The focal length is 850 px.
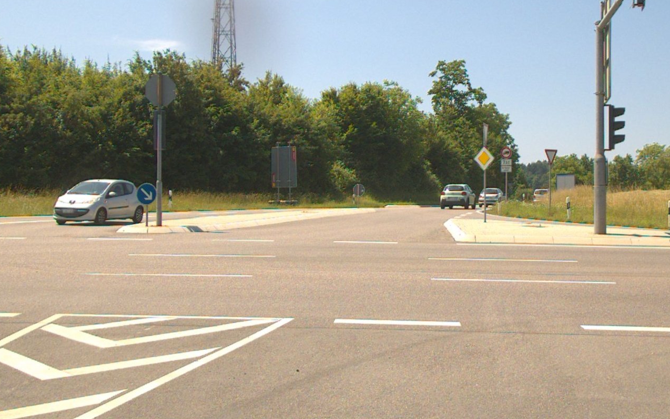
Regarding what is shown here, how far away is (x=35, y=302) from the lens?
11367 millimetres

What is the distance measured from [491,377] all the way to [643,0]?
564 inches

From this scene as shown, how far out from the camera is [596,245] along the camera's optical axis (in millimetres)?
20893

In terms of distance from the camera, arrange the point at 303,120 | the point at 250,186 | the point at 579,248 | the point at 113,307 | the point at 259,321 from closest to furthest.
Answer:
the point at 259,321
the point at 113,307
the point at 579,248
the point at 250,186
the point at 303,120

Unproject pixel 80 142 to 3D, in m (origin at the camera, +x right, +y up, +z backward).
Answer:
(-15.92, 4.03, -54.36)

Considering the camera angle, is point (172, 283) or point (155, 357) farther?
point (172, 283)

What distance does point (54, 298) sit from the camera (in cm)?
1176

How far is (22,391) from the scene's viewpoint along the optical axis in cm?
666

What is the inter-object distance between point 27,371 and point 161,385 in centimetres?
130

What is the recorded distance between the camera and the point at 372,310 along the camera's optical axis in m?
10.8

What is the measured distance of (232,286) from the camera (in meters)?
13.0

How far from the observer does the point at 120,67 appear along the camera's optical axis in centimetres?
6777

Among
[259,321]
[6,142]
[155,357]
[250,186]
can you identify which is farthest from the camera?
[250,186]

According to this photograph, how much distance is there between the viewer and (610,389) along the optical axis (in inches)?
268

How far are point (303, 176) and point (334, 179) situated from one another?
5.24 m

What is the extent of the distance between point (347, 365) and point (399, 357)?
0.60 metres

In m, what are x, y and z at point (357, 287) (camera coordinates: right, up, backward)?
(0.36, -1.14, -13.09)

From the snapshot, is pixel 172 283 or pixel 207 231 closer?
pixel 172 283

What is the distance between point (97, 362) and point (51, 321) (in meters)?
2.59

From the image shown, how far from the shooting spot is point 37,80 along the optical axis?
53.3 m

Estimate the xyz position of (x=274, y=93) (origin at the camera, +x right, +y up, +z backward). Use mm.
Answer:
(-5324, 9693, -74927)

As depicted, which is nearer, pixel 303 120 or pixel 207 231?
pixel 207 231

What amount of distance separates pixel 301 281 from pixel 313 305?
8.71 ft
